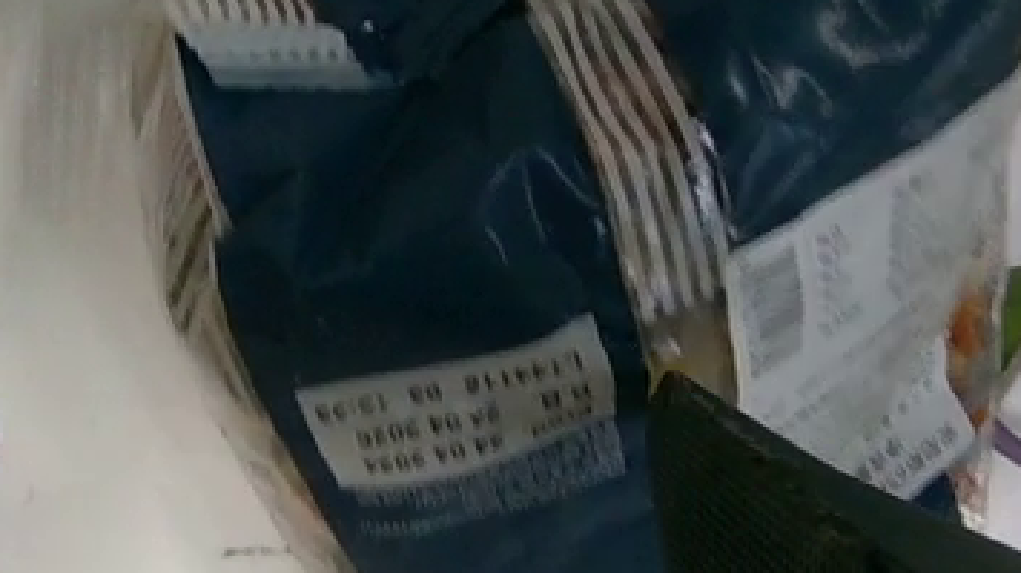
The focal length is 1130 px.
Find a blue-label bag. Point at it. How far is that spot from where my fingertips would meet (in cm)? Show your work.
Where the fingertips would meet: pixel (312, 391), depth: about 14.9 cm
Blue-label bag: pixel (577, 118), depth: about 13.4 cm
Ahead = object depth - fingertip depth = 13.4 - 14.9 = -1.5 cm
Right of the fingertips: about 3.2 cm
Down from the fingertips: about -3.4 cm
Total distance = sqrt(ahead^2 + right^2 + down^2) = sqrt((-1.5)^2 + 3.2^2 + (-3.4)^2) = 4.9 cm
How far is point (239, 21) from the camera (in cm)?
14.4
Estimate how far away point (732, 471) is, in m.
0.113
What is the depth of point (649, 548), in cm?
17.2
